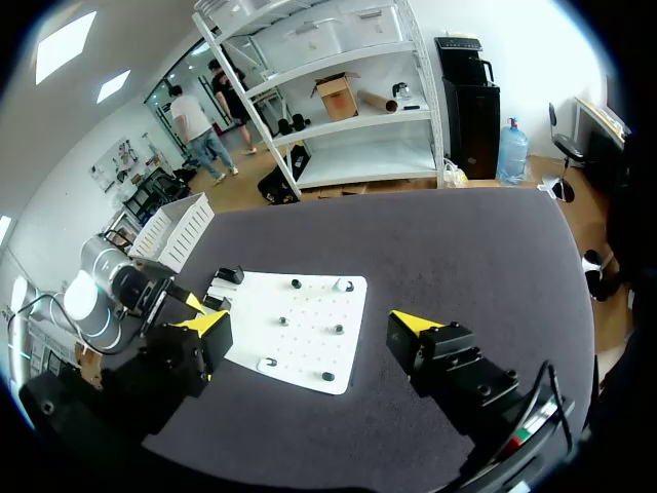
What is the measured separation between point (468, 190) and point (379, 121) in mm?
983

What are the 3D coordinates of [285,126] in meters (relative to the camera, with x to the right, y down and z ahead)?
(-0.209, -0.786, 1.364)

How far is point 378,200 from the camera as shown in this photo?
384 mm

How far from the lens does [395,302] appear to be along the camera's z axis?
0.254 meters

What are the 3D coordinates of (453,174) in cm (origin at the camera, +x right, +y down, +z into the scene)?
(89.1, -42.5, 116.1)

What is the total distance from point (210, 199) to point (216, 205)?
292mm

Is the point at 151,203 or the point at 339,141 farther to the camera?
the point at 151,203

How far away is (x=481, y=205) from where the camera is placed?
285 mm

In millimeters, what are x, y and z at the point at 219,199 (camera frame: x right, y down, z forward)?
(-1200, -494, 2486)

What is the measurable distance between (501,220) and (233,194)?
2.536 metres

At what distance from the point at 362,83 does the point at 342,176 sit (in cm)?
75.5

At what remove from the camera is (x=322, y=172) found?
5.547 ft

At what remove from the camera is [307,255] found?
1.194ft

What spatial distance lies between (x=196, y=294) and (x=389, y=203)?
1.405 feet

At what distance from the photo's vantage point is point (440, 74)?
1.013 metres

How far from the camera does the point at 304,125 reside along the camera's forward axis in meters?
1.339

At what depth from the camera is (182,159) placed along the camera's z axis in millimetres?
3747

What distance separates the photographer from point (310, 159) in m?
1.903

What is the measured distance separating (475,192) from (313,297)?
13.16 inches

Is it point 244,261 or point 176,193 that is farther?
point 176,193

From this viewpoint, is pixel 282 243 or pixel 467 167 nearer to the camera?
pixel 282 243

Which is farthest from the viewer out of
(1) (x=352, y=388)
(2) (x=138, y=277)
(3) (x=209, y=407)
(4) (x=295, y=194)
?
(4) (x=295, y=194)

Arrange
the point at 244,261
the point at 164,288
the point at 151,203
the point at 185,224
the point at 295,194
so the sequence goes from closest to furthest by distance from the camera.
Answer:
1. the point at 164,288
2. the point at 244,261
3. the point at 185,224
4. the point at 295,194
5. the point at 151,203
